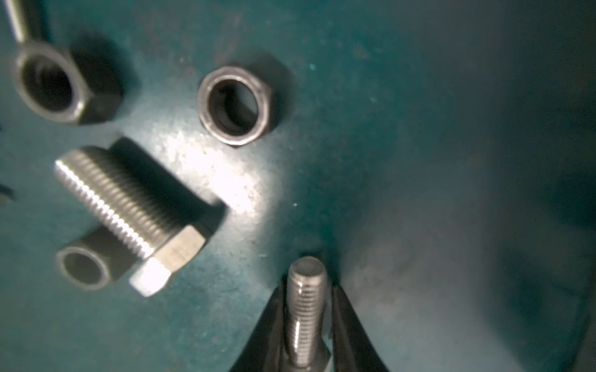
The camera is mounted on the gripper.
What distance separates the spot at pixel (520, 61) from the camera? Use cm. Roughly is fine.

7cm.

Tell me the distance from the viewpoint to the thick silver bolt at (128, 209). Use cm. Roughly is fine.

7cm.

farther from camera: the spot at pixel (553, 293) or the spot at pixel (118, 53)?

The spot at pixel (553, 293).

